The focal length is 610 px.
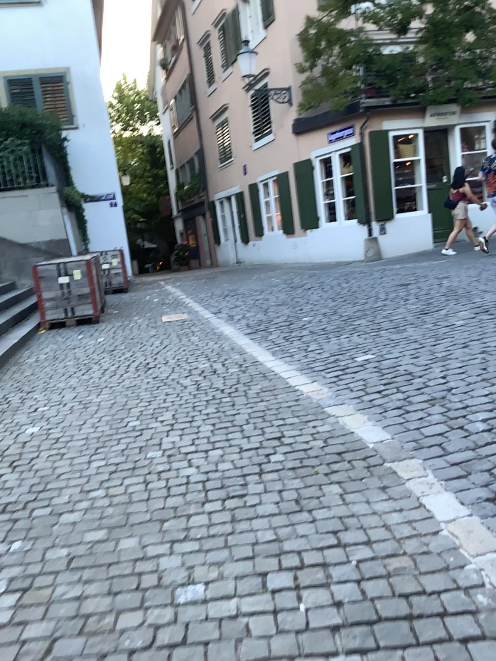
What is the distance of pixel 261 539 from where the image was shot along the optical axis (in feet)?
7.99

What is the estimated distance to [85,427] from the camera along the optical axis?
13.3ft

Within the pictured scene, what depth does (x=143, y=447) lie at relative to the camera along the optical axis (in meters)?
3.59

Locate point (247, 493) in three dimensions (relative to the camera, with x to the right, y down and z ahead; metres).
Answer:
(0.00, 0.76, 2.86)

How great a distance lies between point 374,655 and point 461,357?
9.98ft

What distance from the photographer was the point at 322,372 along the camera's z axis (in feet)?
15.7

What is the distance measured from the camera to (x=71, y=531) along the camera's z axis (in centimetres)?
264

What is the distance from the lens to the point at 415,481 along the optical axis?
281 cm

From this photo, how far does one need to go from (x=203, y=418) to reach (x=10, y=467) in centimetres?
122

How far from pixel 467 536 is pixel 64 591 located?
1481 millimetres

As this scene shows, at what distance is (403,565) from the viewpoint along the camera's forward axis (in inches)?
84.7

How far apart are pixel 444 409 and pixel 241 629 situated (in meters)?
2.08

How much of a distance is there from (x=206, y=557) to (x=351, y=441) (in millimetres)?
1296

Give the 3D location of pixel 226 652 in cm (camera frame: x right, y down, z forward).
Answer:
(-6, 95, 182)

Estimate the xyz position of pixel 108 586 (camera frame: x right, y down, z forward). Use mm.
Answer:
(-501, 920, 2205)

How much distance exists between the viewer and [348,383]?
441cm

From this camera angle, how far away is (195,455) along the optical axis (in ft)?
11.1
